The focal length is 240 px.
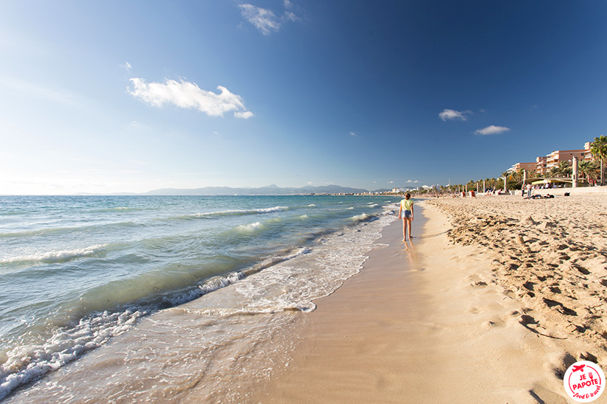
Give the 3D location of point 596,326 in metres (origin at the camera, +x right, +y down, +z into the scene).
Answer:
(3.03, 1.30, 2.48)

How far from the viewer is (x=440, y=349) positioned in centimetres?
275

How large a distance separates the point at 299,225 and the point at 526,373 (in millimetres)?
15148

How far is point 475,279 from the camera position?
454 cm

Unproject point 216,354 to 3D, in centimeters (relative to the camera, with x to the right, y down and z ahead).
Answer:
(-111, 196, 306)

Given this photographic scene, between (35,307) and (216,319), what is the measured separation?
368 centimetres

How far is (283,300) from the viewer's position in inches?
189

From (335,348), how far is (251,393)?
1152 mm

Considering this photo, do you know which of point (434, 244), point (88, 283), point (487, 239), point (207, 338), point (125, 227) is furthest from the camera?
point (125, 227)

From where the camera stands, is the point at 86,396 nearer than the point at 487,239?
Yes

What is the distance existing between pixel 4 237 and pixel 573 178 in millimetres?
61236

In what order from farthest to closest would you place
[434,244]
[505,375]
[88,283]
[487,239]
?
[434,244]
[487,239]
[88,283]
[505,375]

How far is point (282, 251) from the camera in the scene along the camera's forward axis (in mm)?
9453

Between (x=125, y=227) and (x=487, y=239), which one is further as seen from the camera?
(x=125, y=227)

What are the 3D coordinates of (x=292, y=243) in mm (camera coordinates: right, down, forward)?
(-487, 1896, 10867)

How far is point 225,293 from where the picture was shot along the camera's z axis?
5418 millimetres

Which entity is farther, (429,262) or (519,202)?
(519,202)

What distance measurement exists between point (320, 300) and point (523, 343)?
3.01 metres

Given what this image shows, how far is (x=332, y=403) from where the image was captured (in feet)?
7.08

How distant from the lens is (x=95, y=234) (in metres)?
13.0

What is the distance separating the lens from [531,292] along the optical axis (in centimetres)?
347

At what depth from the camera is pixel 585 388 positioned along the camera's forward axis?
76.7 inches

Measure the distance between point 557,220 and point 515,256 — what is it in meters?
6.09
